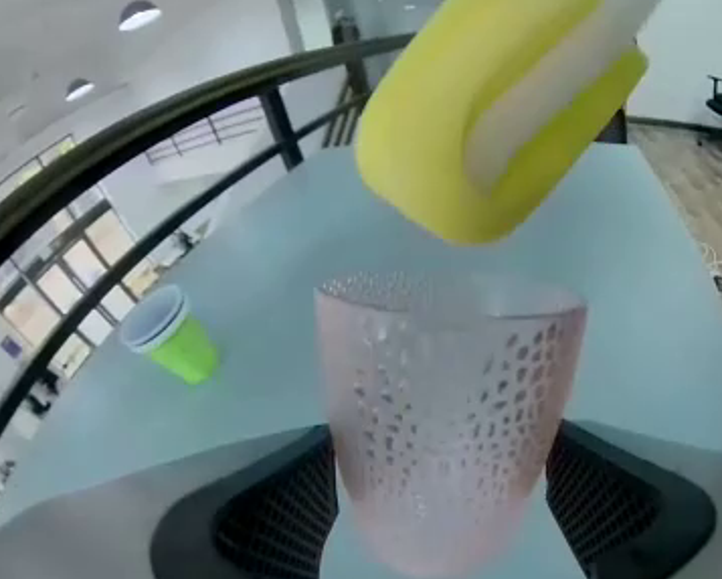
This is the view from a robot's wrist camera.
<question>From the camera's point of view, which is nearer: the pink translucent dotted cup at (447, 414) or the spot at (387, 27)?
[A] the spot at (387, 27)
[B] the pink translucent dotted cup at (447, 414)</question>
<answer>B</answer>
<question>Determine whether the spot at (235, 122) is positioned farther from the camera than the spot at (474, 509).
[A] Yes
[B] No</question>
<answer>A</answer>
<question>Is the spot at (470, 86) nearer than 5cm to the camera or not?
[A] No
[B] Yes</question>
<answer>A</answer>
<question>Is the spot at (674, 282) or is the spot at (342, 134) the farther one from the camera?
[A] the spot at (674, 282)
[B] the spot at (342, 134)</question>
<answer>B</answer>
<question>How far apart, point to point, are the spot at (387, 27) and the pink translucent dotted cup at (447, 414)?
[A] 289cm
[B] 75cm
[C] 148cm
[D] 567cm</question>
<answer>D</answer>
<question>Need depth of the spot at (437, 243) from the camera.
[A] 19cm
[B] 38cm
[C] 73cm</question>
<answer>B</answer>
